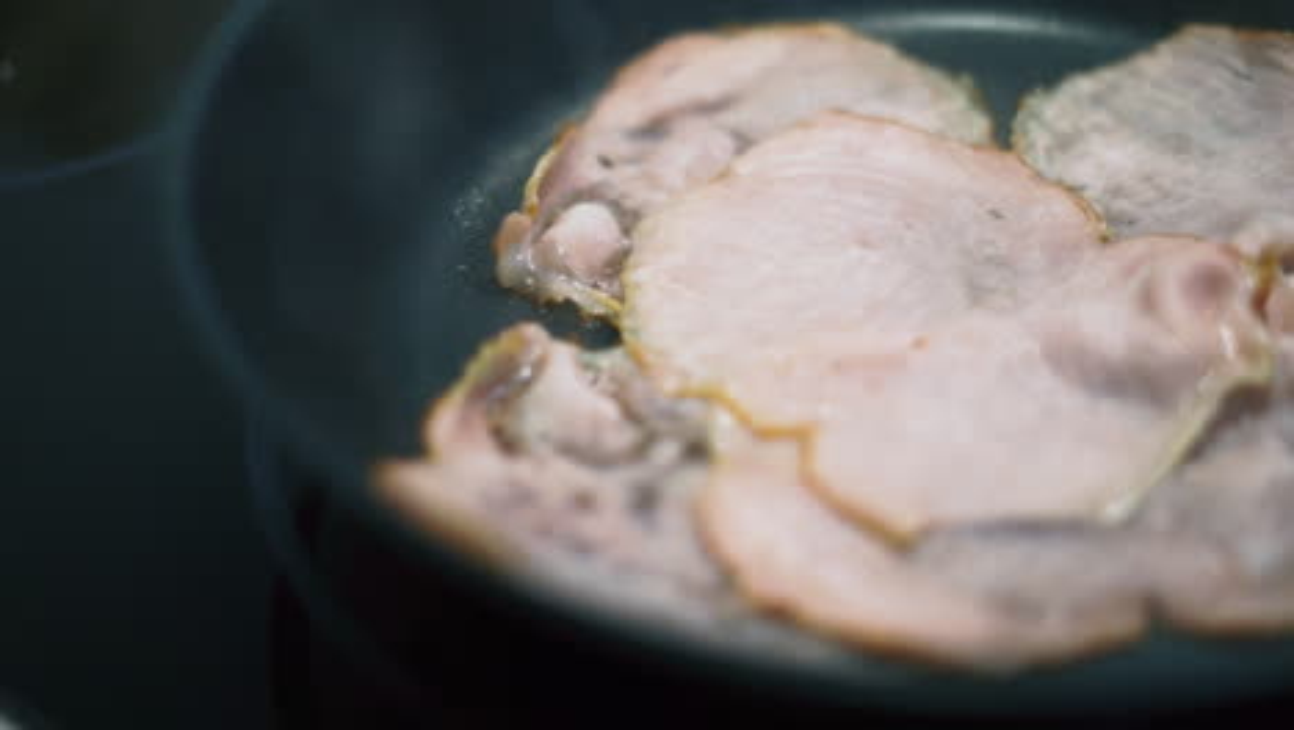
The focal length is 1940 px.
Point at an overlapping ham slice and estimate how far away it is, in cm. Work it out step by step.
Location: (938, 324)
Endpoints: (634, 258), (1259, 374)
Apparent size = √((1259 − 634)² + (374 − 258)²) = 636 px
Real size ≈ 12.0 cm
Depth = focal length × real size ÷ apparent size = 1940 × 12.0 ÷ 636 = 36.6 cm
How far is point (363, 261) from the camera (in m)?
0.411
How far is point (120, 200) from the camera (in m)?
0.460
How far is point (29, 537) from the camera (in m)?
0.382
